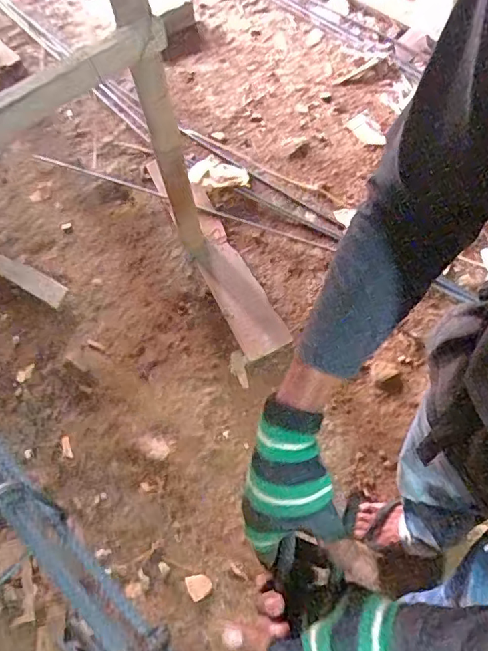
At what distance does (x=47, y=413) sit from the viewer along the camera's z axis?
1.373 meters

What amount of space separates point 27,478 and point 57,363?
299mm

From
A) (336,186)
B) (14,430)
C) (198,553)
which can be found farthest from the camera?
(336,186)

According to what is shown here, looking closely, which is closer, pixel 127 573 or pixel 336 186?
pixel 127 573

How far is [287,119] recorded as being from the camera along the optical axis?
5.492ft

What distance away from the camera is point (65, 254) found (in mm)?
1534

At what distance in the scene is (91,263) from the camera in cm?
149.6

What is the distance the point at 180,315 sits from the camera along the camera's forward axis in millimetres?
1419

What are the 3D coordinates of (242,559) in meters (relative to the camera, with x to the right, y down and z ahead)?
(-0.003, 0.525, 1.180)

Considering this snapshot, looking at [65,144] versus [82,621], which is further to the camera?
[65,144]

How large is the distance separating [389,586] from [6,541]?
893 mm

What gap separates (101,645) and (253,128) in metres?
1.471

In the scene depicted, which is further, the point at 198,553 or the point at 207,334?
the point at 207,334

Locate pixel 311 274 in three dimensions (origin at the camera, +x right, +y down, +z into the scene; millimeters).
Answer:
(188, -144, 1426)

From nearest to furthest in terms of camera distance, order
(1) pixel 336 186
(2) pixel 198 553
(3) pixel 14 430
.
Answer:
(2) pixel 198 553, (3) pixel 14 430, (1) pixel 336 186

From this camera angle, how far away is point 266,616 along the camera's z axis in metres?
0.445

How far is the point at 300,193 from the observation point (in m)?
1.540

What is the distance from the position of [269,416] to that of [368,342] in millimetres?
112

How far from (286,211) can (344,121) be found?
410mm

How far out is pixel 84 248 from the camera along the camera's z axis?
60.54 inches

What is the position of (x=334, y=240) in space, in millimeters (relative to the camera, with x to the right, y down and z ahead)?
(261, -246, 1466)

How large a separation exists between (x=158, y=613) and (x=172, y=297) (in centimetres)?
76.5

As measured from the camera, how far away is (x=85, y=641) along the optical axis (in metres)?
1.199
